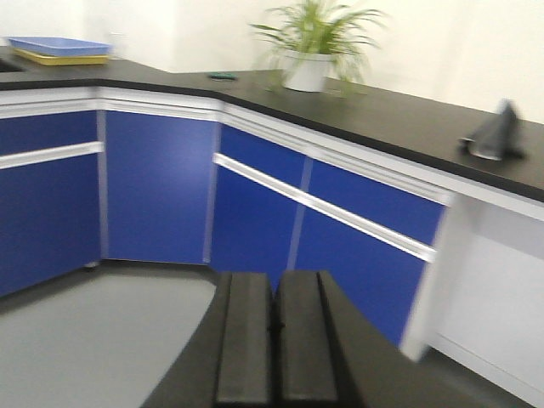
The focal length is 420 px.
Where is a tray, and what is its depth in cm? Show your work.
Position in the image: (27, 44)
Opposite edges: (10, 44), (108, 49)
Span in pixels = √((108 − 10)² + (49 − 44)²) = 98 px
Real span ≈ 33.2 cm
Depth = focal length × real span / span in pixels = 420 × 33.2 / 98 = 142.3 cm
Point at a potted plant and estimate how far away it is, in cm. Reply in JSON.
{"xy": [321, 34], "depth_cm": 141.5}
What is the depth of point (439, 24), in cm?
157.6
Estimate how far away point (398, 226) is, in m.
1.050
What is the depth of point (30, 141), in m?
1.250
